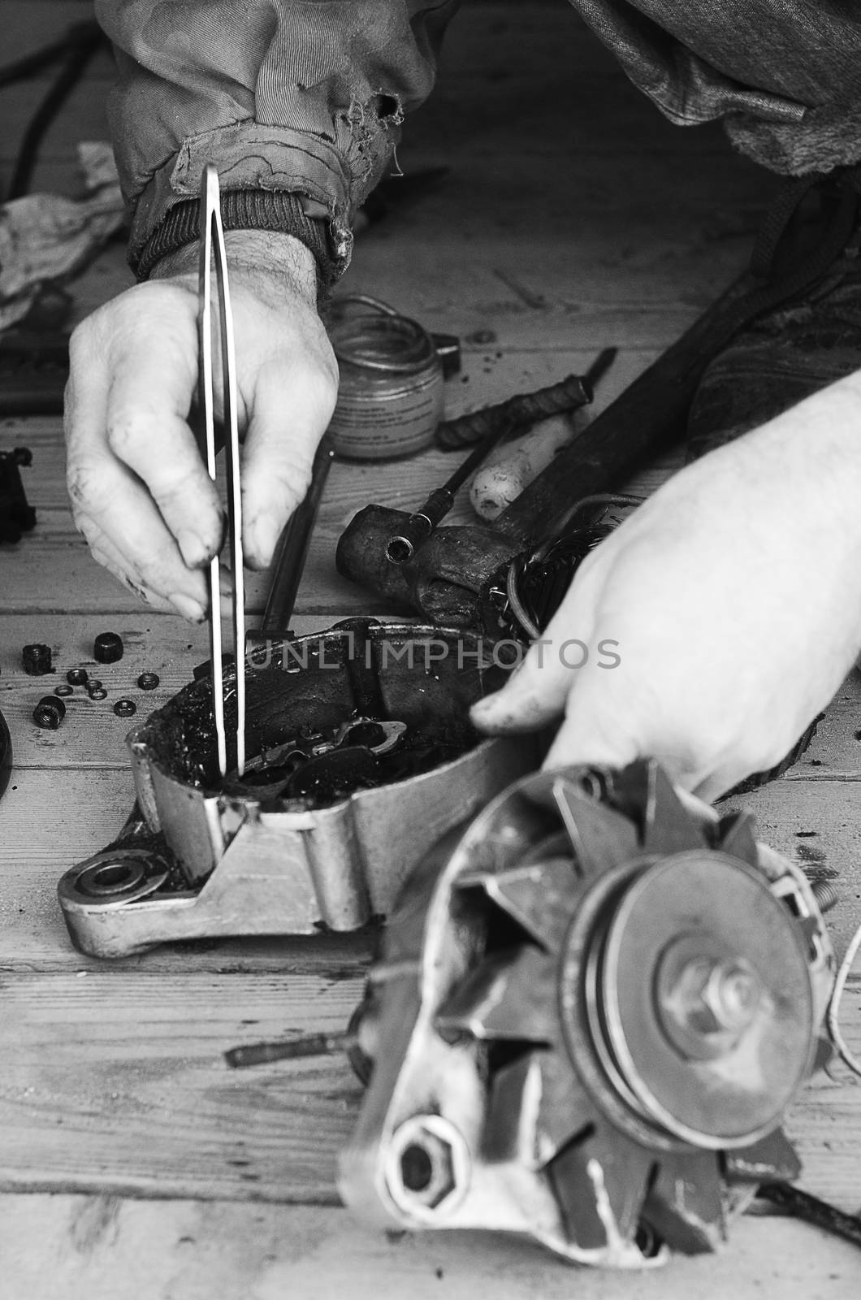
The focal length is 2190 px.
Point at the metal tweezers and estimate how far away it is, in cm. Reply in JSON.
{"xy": [229, 452], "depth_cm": 70.0}
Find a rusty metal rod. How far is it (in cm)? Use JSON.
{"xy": [525, 407], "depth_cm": 96.3}
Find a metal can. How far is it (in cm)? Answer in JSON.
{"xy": [382, 383], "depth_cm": 97.0}
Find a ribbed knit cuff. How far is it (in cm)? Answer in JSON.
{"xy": [244, 218], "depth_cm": 83.8}
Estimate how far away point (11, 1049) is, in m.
0.683
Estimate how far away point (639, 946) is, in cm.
57.0
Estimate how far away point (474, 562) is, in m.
0.824
